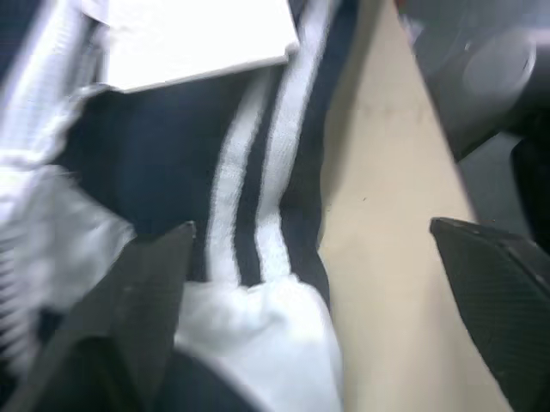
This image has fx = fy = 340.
**closest to cam between the point at column 282, row 191 and the point at column 119, row 287?**
point at column 119, row 287

**closest to cam between the point at column 517, row 76 and the point at column 218, row 264?**
point at column 218, row 264

**closest to cam between the point at column 443, row 158 and the point at column 326, row 304?**
point at column 326, row 304

**What is the depth value of the point at column 328, row 312? Use cm. Number only.**
11.5

